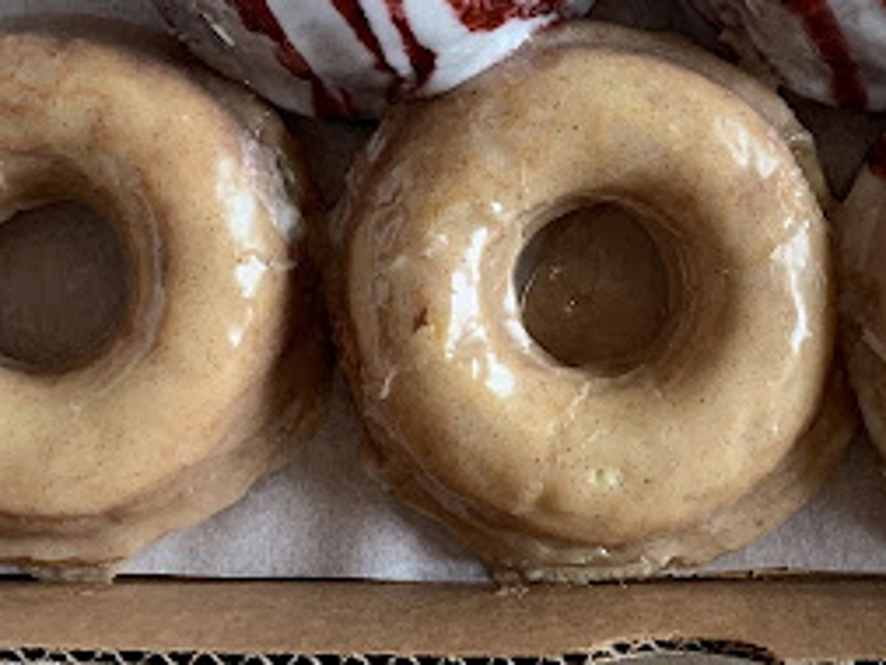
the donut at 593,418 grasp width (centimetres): 9
